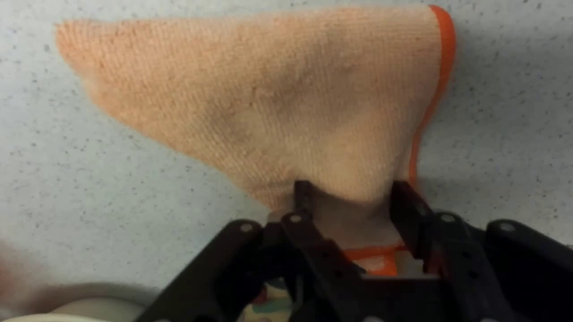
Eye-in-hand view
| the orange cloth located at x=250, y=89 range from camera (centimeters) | 14.3 |
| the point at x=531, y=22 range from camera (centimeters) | 13.6 |
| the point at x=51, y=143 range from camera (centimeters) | 17.1 |
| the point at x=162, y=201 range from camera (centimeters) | 19.2 |
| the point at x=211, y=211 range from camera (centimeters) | 19.6 |
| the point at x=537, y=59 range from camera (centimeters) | 14.4 |
